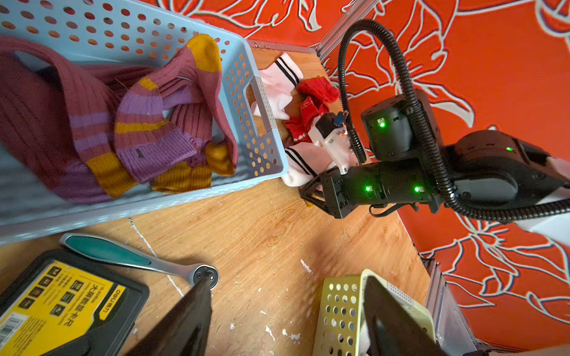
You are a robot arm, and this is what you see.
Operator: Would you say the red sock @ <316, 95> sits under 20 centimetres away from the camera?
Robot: no
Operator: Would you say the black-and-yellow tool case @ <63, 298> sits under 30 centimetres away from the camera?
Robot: yes
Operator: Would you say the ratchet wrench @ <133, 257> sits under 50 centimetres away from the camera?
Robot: yes
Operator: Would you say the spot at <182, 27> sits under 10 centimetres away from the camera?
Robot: no
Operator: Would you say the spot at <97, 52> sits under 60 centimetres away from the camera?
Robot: yes
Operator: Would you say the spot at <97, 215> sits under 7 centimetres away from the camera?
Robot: no
